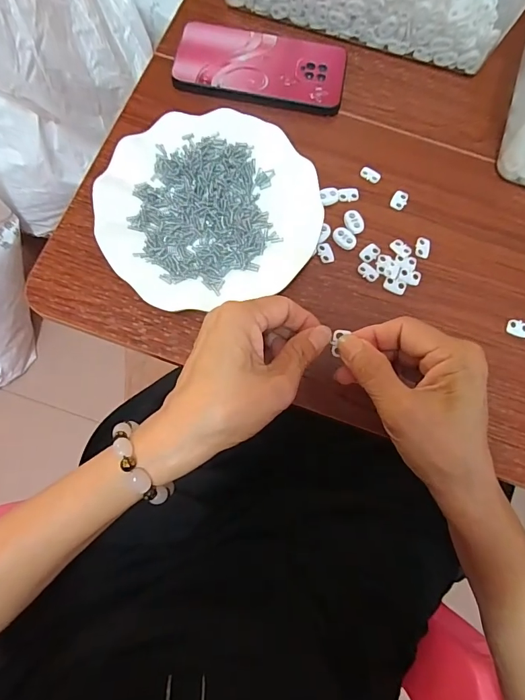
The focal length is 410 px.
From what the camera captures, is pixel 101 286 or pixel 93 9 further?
pixel 93 9

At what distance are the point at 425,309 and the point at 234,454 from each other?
0.789ft

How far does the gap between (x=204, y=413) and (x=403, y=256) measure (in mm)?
237

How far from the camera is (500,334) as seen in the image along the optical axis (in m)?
0.348

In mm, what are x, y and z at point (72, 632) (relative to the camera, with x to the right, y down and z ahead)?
(-150, 223, 322)

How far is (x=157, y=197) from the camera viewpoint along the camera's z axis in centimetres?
35.5

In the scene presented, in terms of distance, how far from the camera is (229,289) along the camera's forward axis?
334 mm

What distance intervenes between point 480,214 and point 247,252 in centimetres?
22.1

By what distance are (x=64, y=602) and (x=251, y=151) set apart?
42.1cm

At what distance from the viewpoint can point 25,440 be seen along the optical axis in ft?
2.866

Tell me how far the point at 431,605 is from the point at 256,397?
1.078 feet

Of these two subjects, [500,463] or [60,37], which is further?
[60,37]

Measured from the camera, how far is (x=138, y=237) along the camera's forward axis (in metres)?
0.342

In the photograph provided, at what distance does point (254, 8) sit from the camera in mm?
421

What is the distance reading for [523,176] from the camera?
37.8 cm

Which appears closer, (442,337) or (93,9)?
(442,337)

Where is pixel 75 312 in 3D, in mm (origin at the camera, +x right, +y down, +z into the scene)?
(-155, -31, 336)

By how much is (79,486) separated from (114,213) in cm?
22.3

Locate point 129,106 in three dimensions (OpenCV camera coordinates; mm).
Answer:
(-128, -234, 392)

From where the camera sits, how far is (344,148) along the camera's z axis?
0.388m

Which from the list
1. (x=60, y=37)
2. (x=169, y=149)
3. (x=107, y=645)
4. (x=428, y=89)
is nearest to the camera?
(x=107, y=645)

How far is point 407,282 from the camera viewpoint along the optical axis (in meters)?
0.353

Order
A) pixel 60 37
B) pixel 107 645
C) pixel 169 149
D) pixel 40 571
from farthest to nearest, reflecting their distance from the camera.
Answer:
pixel 60 37, pixel 169 149, pixel 107 645, pixel 40 571
